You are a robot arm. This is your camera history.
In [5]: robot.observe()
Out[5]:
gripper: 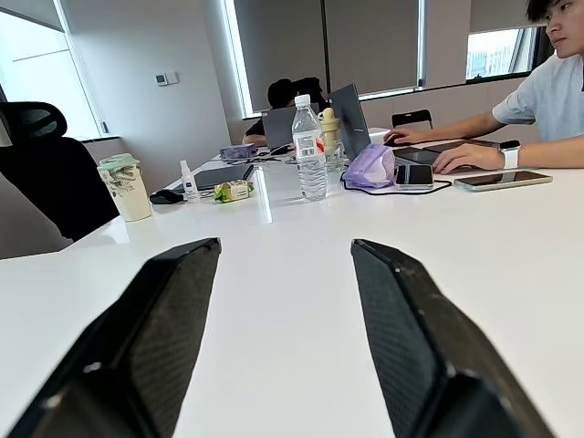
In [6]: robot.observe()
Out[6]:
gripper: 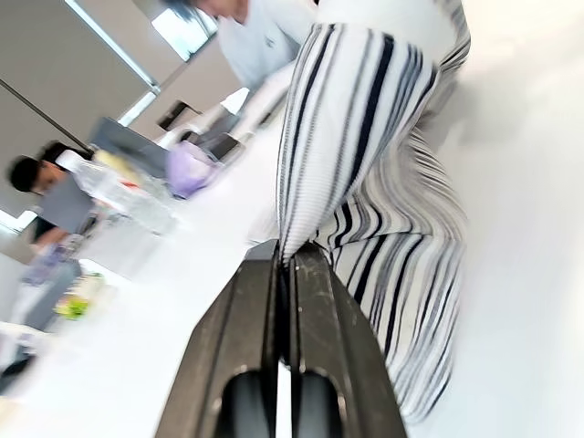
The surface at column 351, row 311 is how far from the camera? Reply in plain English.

About 6.2 cm from the camera.

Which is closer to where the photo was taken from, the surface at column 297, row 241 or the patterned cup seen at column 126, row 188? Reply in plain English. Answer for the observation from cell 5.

It looks like the surface at column 297, row 241 is nearer.

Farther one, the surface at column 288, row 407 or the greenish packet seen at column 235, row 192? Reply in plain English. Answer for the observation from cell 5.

The more distant is the greenish packet seen at column 235, row 192.

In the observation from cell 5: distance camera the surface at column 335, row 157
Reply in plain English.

It's about 90.1 cm away.

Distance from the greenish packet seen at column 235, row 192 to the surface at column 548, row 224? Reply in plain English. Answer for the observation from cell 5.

Roughly 62.5 cm in a straight line.

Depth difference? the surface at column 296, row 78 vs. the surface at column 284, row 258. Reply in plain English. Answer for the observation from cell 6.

By about 2.7 cm.

